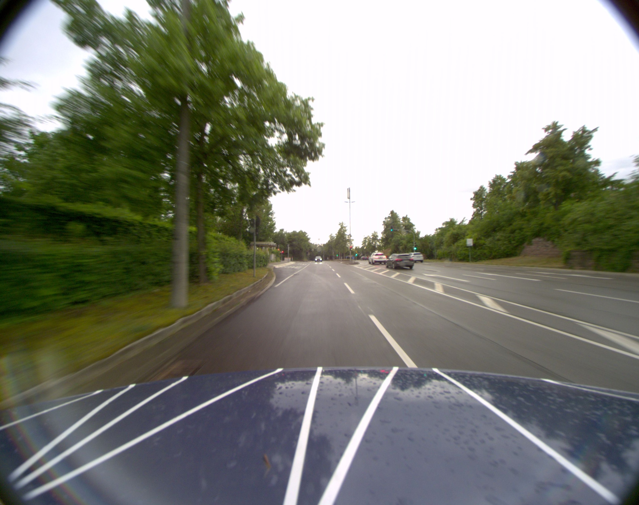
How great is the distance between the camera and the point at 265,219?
1023 inches

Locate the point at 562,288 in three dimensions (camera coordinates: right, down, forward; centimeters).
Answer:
(1029, 140, 957)

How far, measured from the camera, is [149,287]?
19.1 feet

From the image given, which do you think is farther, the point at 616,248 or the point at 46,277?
the point at 616,248

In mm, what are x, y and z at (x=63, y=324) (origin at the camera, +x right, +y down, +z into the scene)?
(-4298, 1152, 3753)

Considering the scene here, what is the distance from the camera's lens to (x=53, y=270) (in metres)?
3.63

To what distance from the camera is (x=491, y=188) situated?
4691cm

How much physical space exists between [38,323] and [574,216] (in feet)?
84.9

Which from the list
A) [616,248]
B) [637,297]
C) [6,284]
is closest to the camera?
[6,284]

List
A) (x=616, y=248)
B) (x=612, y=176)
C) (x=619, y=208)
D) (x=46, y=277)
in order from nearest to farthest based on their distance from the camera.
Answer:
1. (x=46, y=277)
2. (x=616, y=248)
3. (x=619, y=208)
4. (x=612, y=176)

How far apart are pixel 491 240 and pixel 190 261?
101 ft

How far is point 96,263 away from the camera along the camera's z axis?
4261mm

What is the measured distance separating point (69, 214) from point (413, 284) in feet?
45.3

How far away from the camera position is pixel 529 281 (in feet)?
37.7

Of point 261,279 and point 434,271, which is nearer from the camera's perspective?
point 261,279

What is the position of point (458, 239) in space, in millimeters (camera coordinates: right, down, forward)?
(19356, -2144, 31440)

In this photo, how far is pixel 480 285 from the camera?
11.0 metres

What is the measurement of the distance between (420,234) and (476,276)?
142ft

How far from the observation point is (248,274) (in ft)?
42.5

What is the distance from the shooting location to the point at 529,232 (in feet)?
70.3

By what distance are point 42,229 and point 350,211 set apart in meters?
39.7

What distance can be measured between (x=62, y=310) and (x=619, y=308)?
13028 millimetres

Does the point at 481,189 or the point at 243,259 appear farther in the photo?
the point at 481,189
